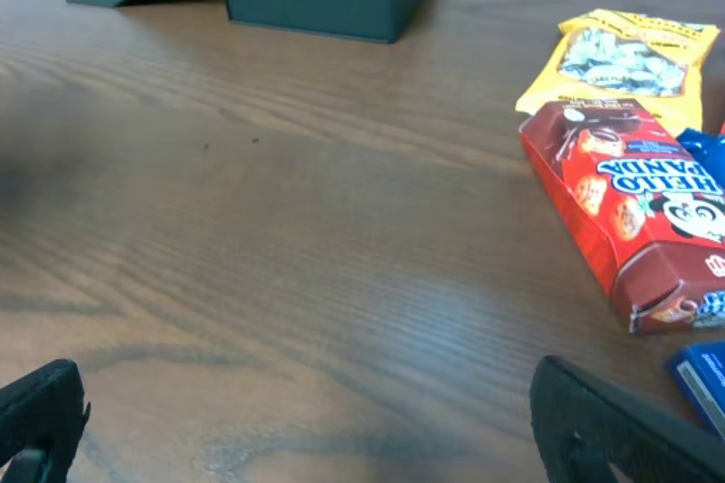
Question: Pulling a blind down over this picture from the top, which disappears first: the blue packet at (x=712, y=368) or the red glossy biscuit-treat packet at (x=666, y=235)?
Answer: The red glossy biscuit-treat packet.

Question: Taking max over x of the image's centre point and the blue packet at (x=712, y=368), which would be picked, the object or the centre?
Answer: The object.

